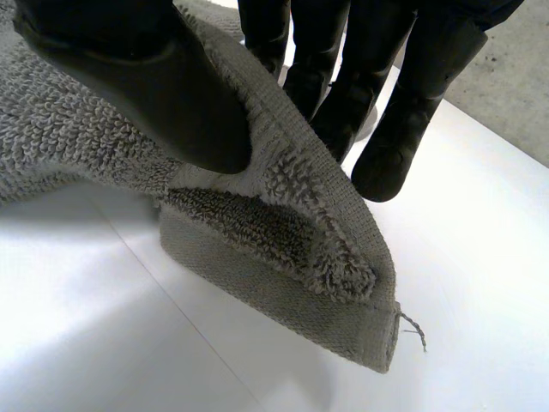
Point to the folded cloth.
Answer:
(283,267)

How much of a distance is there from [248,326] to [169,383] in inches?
2.00

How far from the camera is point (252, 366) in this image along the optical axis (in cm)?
18.5

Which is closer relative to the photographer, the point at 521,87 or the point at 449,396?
the point at 449,396

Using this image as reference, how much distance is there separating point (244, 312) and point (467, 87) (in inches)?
19.84

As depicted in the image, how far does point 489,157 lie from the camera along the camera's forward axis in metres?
0.44

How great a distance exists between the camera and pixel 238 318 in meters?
0.20

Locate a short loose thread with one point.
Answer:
(416, 327)

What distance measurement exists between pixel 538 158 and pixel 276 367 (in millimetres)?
513

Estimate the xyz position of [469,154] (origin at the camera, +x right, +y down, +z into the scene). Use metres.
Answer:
(0.250, -0.062, 0.424)

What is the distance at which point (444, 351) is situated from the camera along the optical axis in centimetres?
23.0

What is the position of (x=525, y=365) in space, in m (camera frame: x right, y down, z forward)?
(0.184, 0.118, 0.243)

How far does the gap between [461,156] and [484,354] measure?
0.25 metres

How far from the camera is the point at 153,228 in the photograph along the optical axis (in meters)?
0.21

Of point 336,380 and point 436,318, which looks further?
point 436,318

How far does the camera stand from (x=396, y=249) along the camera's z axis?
10.84 inches

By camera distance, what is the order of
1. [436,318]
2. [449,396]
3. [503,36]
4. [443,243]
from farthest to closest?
[503,36]
[443,243]
[436,318]
[449,396]

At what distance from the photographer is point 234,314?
0.20 meters

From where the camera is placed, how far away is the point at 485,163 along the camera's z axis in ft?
1.38
